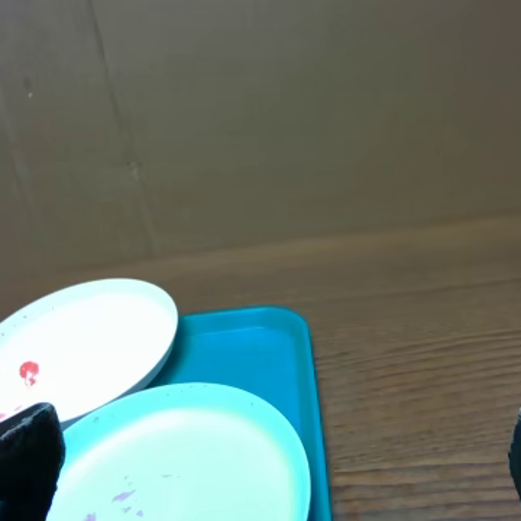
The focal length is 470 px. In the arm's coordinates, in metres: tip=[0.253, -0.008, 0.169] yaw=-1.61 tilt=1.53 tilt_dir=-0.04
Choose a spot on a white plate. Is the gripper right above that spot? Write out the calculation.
White plate: pixel (77, 352)
Spot straight below the gripper: below the image
Error right in the image ≈ -0.216 m
Error up in the image ≈ 0.279 m
Image right, in the arm's axes = (cos(yaw), sin(yaw)) = (cos(-1.61), sin(-1.61)) = (-0.039, -0.999)
Image up, in the arm's axes = (-sin(yaw), cos(yaw)) = (0.999, -0.039)
Move = error right × image right + error up × image up = -0.216 × (-0.039, -0.999) + 0.279 × (0.999, -0.039) = (0.287, 0.205) m
Target = tip + move = (0.253, -0.008) + (0.287, 0.205) = (0.540, 0.197) m
Length of the move = √(0.287² + 0.205²) = 0.353 m
Lined up (within 0.02 m)? 0.353 ≥ 0.02, so no
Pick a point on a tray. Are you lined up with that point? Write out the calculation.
Tray: pixel (240, 348)
Spot straight below the gripper: below the image
Error right in the image ≈ -0.064 m
Error up in the image ≈ 0.273 m
Image right, in the arm's axes = (cos(yaw), sin(yaw)) = (cos(-1.61), sin(-1.61)) = (-0.039, -0.999)
Image up, in the arm's axes = (-sin(yaw), cos(yaw)) = (0.999, -0.039)
Move = error right × image right + error up × image up = -0.064 × (-0.039, -0.999) + 0.273 × (0.999, -0.039) = (0.275, 0.053) m
Target = tip + move = (0.253, -0.008) + (0.275, 0.053) = (0.528, 0.045) m
Length of the move = √(0.275² + 0.053²) = 0.280 m
Lined up (within 0.02 m)? 0.280 ≥ 0.02, so no
